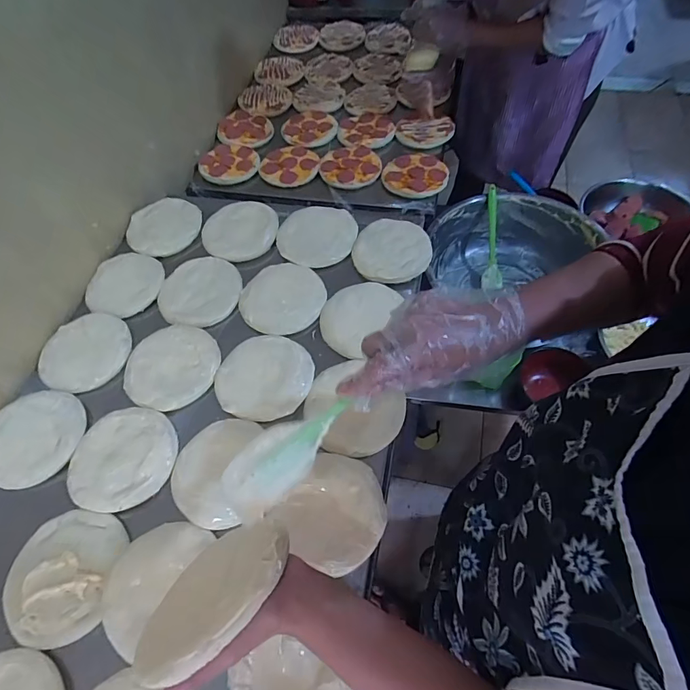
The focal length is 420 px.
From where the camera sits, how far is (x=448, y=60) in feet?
3.21

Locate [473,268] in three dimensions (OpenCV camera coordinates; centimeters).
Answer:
(32.4, -19.3, 105.1)

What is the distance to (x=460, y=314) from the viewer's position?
0.36 meters

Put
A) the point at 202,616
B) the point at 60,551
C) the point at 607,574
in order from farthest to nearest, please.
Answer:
the point at 60,551 > the point at 202,616 > the point at 607,574

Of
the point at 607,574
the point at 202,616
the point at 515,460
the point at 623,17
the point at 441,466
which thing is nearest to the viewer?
the point at 607,574

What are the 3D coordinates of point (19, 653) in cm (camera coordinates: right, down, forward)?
(-37.5, 35.5, 48.0)

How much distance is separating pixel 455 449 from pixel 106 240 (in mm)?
1105

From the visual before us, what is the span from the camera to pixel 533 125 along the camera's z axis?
1.13 meters

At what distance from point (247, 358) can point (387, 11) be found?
4.685ft

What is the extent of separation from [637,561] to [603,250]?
317 mm

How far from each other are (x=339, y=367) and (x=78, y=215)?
0.55 meters

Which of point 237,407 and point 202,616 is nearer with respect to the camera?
point 202,616

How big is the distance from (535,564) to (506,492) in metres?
0.13

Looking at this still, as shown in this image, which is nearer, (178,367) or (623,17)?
(178,367)

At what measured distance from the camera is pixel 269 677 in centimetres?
45.0

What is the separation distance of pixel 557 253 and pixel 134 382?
3.151 feet

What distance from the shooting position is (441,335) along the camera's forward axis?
0.34m

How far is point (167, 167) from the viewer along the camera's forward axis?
3.315ft

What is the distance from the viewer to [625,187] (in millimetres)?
1066

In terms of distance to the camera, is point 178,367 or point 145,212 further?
point 145,212

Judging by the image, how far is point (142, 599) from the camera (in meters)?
0.49

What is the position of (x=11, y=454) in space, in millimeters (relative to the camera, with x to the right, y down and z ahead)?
(-483, 158, 604)

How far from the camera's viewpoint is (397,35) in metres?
1.35
